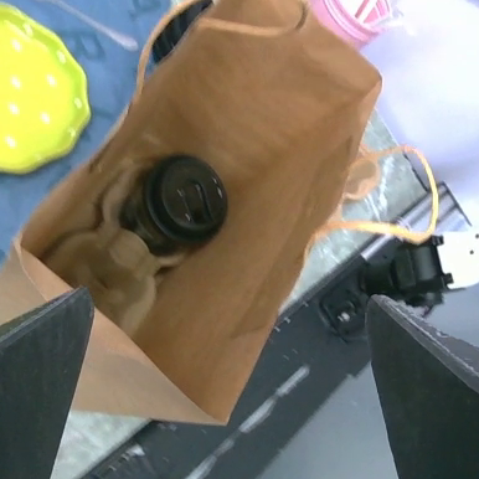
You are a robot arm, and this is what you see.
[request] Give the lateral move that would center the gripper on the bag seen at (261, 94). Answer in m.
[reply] right by 0.014 metres
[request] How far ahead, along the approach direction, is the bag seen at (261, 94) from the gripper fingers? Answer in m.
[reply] 0.270 metres
